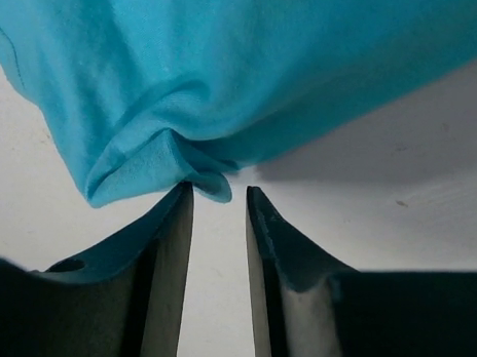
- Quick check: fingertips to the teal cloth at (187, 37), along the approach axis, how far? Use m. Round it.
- I'd say 0.03m.
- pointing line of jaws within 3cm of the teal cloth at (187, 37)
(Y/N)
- N
